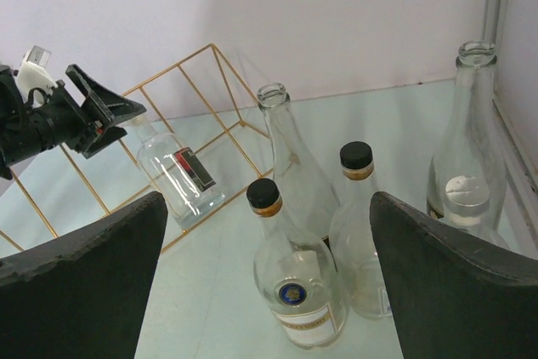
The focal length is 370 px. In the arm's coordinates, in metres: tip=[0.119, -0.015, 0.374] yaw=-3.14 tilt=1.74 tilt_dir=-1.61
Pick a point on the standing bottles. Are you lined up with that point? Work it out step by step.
Standing bottles: pixel (299, 292)
Where the gripper would land, going straight down: below the picture
Error right in the picture ≈ -0.033 m
Error up in the picture ≈ 0.086 m
Picture right, in the arm's axes = (cos(yaw), sin(yaw)) = (cos(-3.14), sin(-3.14)) = (-1.000, -0.002)
Picture up, in the arm's axes = (-sin(yaw), cos(yaw)) = (0.002, -1.000)
Move = error right * picture right + error up * picture up = -0.033 * (-1.000, -0.002) + 0.086 * (0.002, -1.000) = (0.033, -0.086) m
Goal = tip + move = (0.119, -0.015) + (0.033, -0.086) = (0.152, -0.101) m
Length of the move = sqrt(0.033^2 + (-0.086)^2) = 0.092 m
Lined up (within 0.02 m)? 0.092 >= 0.02, so no
